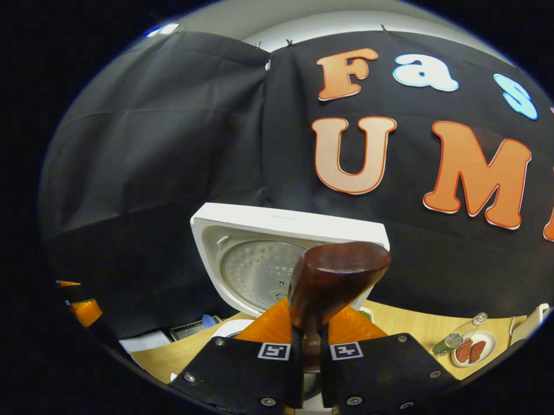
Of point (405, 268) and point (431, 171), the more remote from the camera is point (405, 268).
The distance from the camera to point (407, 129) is 406 millimetres.
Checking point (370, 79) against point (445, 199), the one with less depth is point (445, 199).
